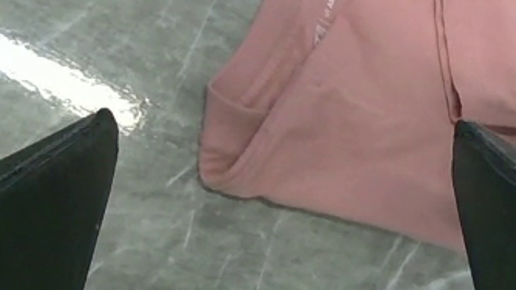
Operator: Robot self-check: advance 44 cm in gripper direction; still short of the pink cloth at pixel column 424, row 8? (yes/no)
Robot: no
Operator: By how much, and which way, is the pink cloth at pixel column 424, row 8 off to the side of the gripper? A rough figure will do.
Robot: right by 3 in
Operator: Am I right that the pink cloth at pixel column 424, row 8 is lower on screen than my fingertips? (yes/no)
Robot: no
